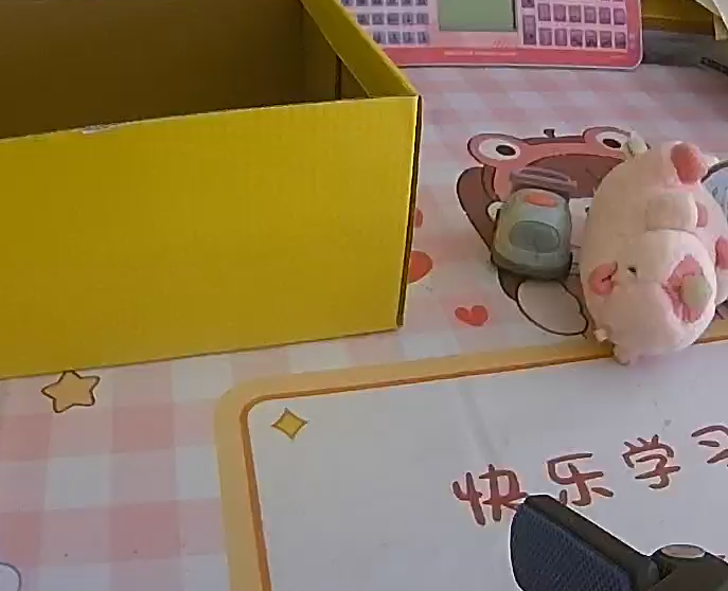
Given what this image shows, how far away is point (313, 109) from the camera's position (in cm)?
29.0

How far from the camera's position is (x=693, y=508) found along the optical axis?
297mm

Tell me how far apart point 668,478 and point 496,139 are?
292 millimetres

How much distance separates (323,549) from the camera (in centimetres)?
27.6

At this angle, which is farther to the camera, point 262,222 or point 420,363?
point 420,363

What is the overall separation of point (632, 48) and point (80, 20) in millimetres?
471

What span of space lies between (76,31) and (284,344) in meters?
0.24

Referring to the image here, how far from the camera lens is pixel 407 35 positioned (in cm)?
62.0

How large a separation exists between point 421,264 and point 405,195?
0.10m

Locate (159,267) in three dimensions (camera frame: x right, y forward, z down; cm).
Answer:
(-8.3, 31.4, -1.2)

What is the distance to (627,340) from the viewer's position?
1.129 feet

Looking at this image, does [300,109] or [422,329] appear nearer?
[300,109]

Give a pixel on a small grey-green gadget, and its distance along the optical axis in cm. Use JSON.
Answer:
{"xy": [533, 235], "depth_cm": 39.2}

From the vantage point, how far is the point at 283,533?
0.28m

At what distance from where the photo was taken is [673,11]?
700 mm

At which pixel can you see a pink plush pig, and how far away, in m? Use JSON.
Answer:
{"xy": [656, 250], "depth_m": 0.336}

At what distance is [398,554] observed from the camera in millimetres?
276

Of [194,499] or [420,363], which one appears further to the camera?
[420,363]

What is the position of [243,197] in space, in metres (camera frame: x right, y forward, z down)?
(-0.047, 0.305, -0.038)

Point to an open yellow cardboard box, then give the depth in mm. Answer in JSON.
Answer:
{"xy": [116, 229], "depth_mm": 299}
